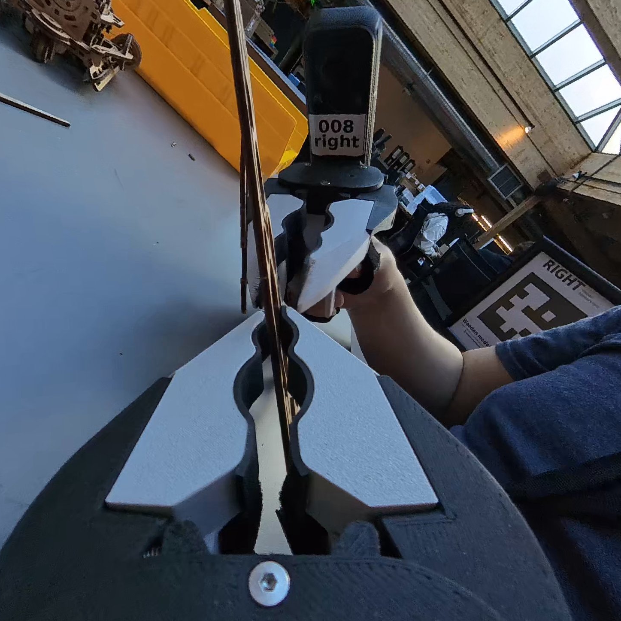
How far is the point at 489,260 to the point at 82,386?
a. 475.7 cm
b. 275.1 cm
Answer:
b.
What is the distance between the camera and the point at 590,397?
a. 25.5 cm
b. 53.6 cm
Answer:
a.
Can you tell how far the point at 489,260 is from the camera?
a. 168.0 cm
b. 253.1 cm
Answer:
b.
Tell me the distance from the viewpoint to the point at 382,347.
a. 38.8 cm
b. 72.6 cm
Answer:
a.
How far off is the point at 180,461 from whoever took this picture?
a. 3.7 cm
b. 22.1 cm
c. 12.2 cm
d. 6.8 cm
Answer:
d.
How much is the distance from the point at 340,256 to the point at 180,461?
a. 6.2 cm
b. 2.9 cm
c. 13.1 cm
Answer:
c.
